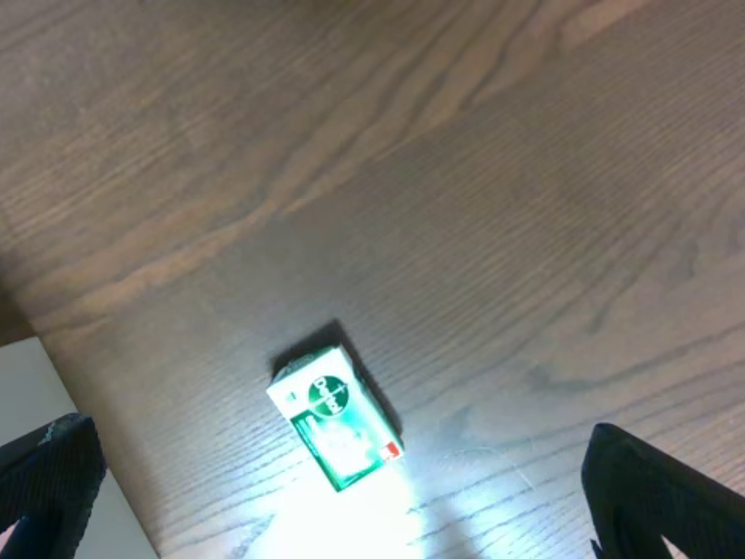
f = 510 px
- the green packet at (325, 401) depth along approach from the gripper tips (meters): 0.193
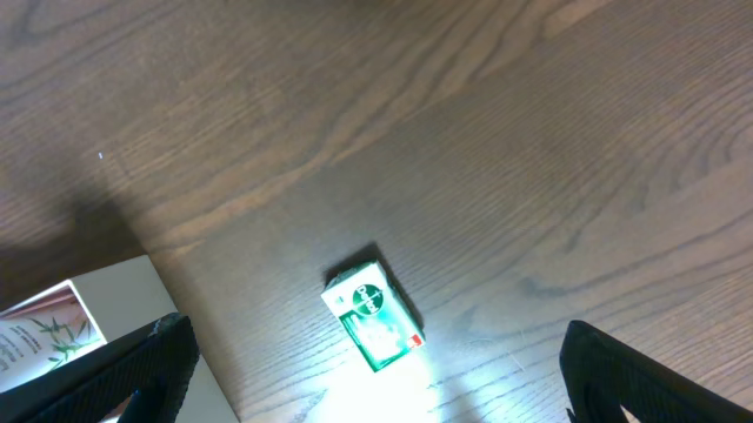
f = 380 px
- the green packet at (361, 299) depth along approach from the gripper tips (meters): 0.194
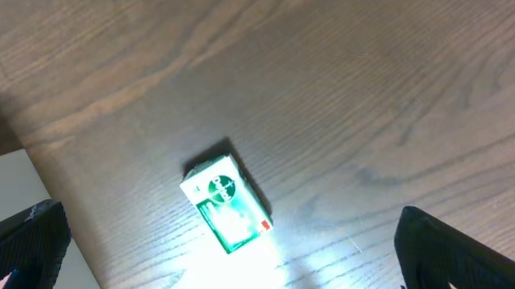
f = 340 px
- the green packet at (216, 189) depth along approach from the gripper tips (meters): 0.194
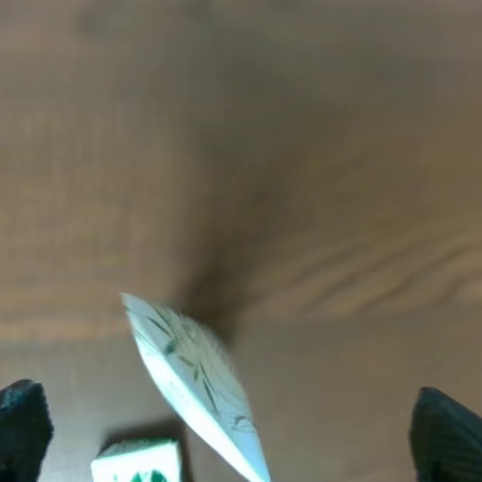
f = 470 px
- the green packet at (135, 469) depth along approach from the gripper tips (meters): 0.147
